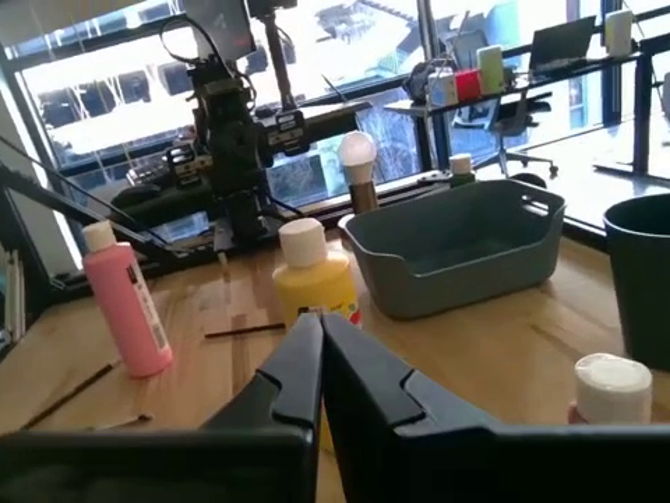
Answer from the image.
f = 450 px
[request] Figure out the distance from the fingertips to the pink bottle at column 115, row 277. Give it in millimeters. Format: JSON
[reply] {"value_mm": 371}
[request] What's the approach distance from the fingertips to the tall yellow squeeze bottle at column 313, row 277 (millimeters)? Format: JSON
[reply] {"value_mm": 150}
